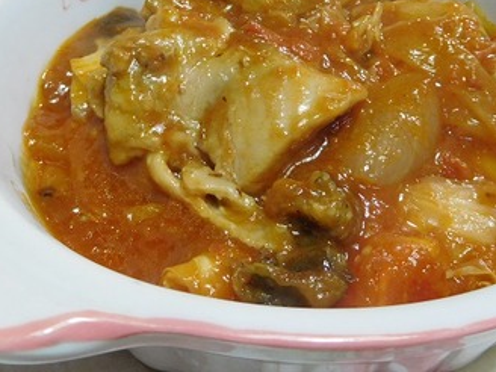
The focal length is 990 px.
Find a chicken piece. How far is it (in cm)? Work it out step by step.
Position in the image: (215, 100)
Edge pixels: (106, 88), (363, 97)
Apparent size = sqrt((363 - 106)**2 + (97 - 88)**2) = 257 px
True size ~ 6.0 cm
Depth = focal length * true size / apparent size = 990 * 6.0 / 257 = 23.1 cm
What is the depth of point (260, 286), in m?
0.20
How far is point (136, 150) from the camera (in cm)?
23.3
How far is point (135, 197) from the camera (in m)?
0.23
